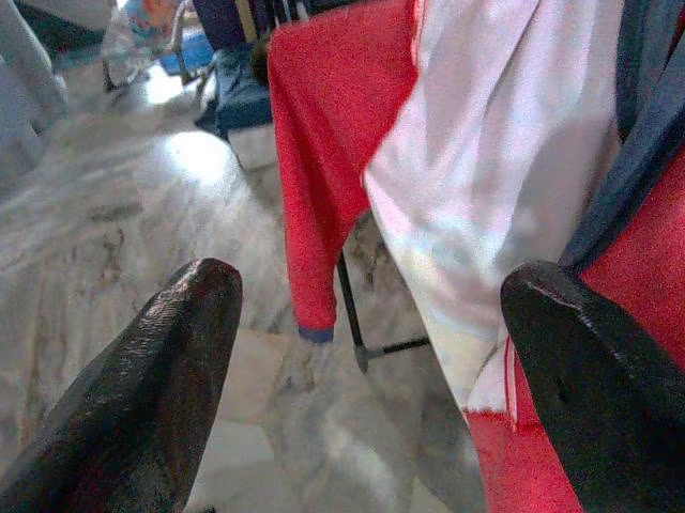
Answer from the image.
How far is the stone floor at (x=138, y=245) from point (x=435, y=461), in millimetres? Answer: ~935 mm
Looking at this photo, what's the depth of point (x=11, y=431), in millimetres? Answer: ~867 mm
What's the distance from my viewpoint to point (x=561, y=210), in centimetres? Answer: ~20.0 cm
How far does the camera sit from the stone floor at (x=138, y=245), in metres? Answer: ~1.190 m
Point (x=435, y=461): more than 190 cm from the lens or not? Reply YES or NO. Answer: NO
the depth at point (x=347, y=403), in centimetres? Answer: ~83.9 cm
